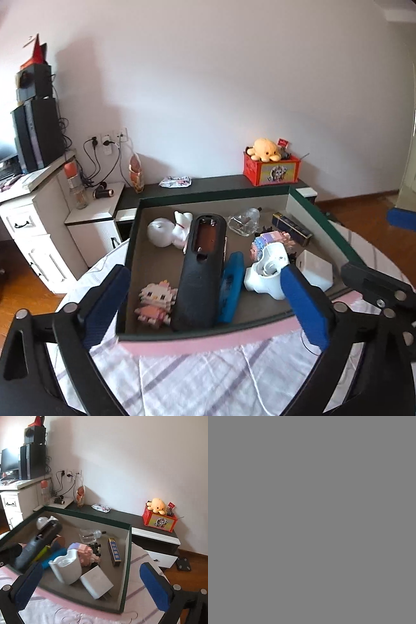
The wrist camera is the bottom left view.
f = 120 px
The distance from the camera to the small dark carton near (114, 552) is 0.258 m.
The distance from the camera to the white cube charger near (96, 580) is 0.178 m.
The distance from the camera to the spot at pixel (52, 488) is 1.238 m.
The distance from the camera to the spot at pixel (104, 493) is 1.219 m.
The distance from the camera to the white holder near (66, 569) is 0.171 m.
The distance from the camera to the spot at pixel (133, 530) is 0.977 m.
